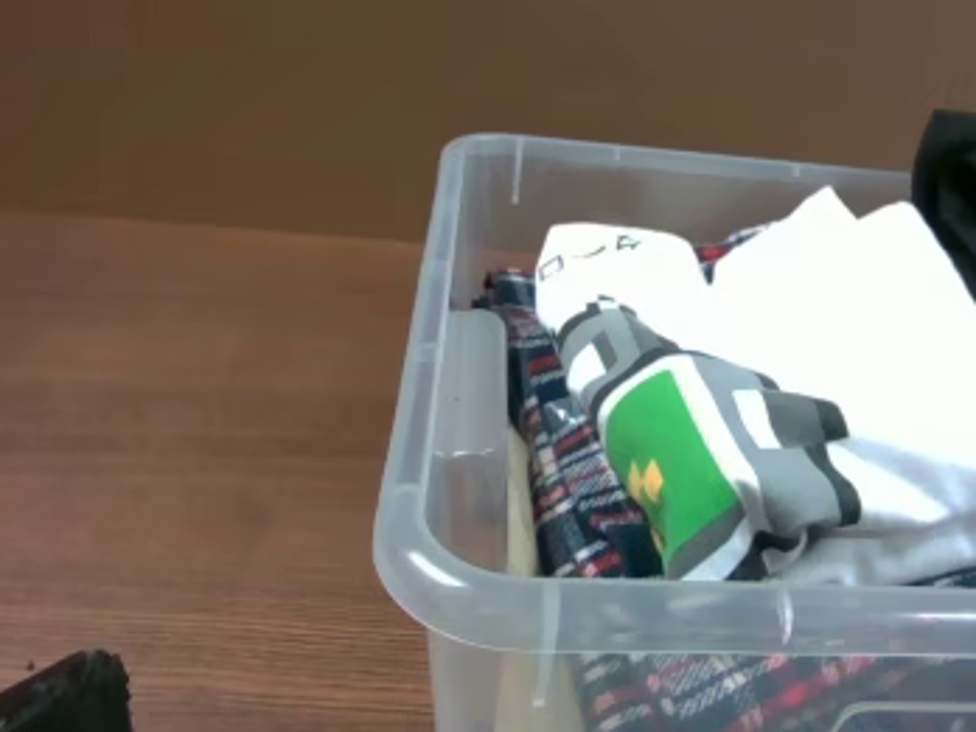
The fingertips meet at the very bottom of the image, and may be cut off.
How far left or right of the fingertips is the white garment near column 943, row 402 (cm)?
10 cm right, more or less.
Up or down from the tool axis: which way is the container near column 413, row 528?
Go down.
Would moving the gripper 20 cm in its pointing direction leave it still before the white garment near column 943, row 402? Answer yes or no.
no
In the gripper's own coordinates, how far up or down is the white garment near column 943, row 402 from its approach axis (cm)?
You'd move 4 cm down.
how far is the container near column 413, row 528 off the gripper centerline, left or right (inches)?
From here, 1 in left.
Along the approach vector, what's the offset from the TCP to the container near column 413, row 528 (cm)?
7 cm in the pointing direction.
